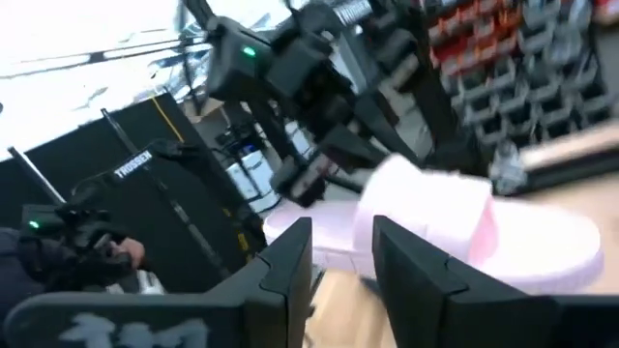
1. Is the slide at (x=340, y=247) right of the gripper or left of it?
right
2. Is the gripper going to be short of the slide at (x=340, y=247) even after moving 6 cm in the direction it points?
Yes.
